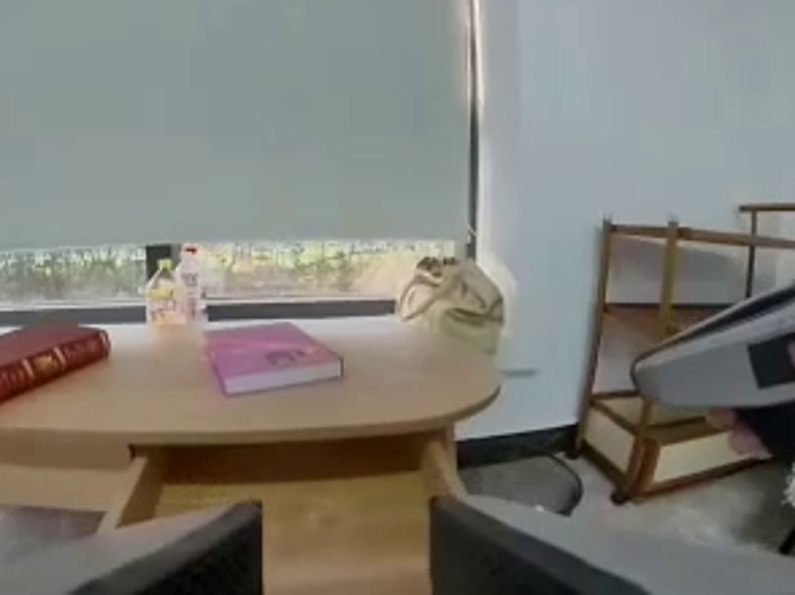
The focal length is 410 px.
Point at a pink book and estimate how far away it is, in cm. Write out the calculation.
Pixel: (277, 355)
Endpoints: (208, 364), (331, 349)
Apparent span = √((331 − 208)² + (364 − 349)²) = 124 px
Real span ≈ 17.3 cm
Depth = focal length × real span / apparent span = 410 × 17.3 / 124 = 57.2 cm
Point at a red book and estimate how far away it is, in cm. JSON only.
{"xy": [6, 366], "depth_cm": 46.5}
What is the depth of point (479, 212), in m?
1.17
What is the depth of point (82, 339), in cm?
60.3
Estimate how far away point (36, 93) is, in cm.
91.3
